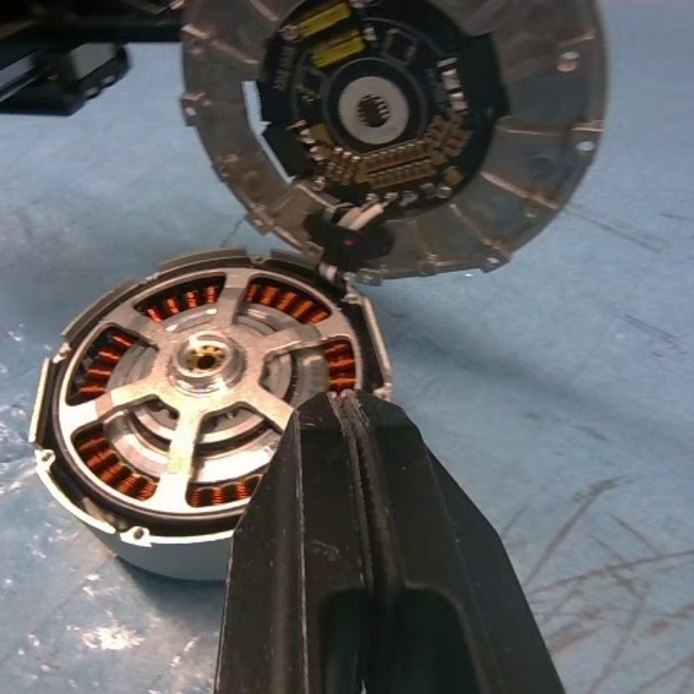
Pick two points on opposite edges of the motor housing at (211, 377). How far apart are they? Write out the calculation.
True size ≈ 8.8 cm
Edge pixels: (83, 521), (310, 268)
Size in the image = sqrt((310 - 83)^2 + (521 - 268)^2) = 340 px
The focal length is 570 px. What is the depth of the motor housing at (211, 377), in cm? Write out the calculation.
Depth = focal length * true size / size in the image = 570 * 8.8 / 340 = 14.8 cm
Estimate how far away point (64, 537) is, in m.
0.160
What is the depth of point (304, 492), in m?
0.070
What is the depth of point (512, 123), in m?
0.111
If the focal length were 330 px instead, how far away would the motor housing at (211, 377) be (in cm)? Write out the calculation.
Depth = focal length * true size / size in the image = 330 * 8.8 / 340 = 8.5 cm
